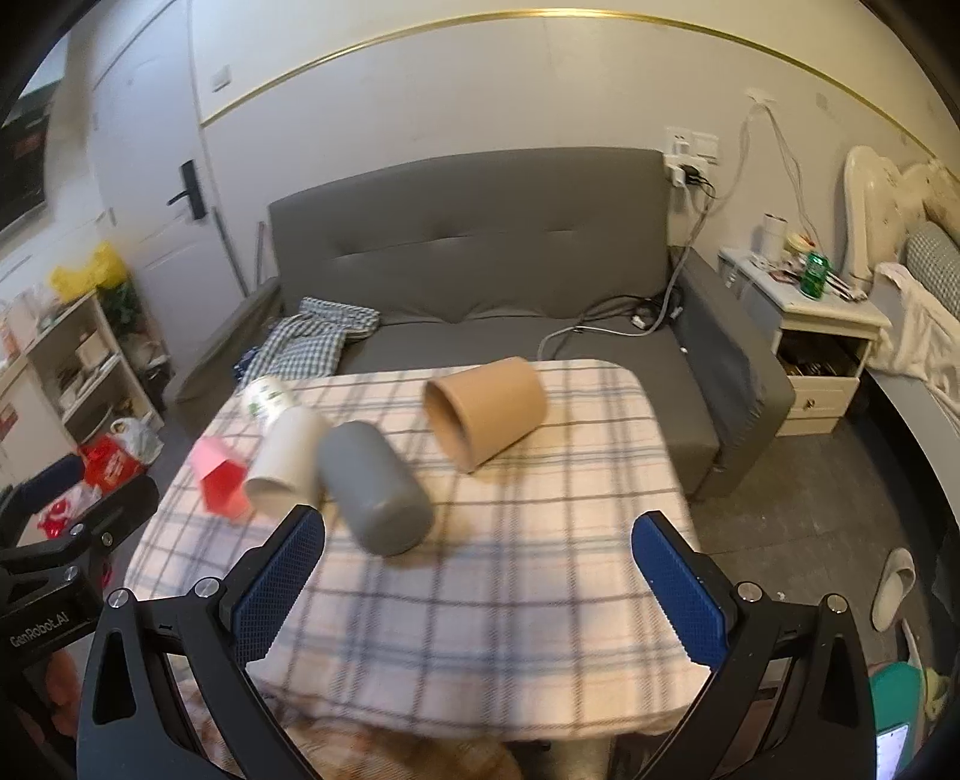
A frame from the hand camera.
Pick true or false: the grey cup at pixel 375,489 is to the right of the red cup at pixel 222,477.
A: true
B: false

A

One person says the brown cup at pixel 489,417 is left of the white cup at pixel 288,459 in the camera view; another says right. Which word did the correct person use: right or left?
A: left
B: right

B

Which of the worktop at pixel 540,600 or the red cup at pixel 222,477 would a right-to-left scan of the image pass over second?
A: the worktop
B: the red cup

B

In image coordinates where x increases rightward, what sign, negative or positive, does the horizontal displacement from the brown cup at pixel 489,417 to the white cup at pixel 288,459 have?
A: negative
B: positive

A

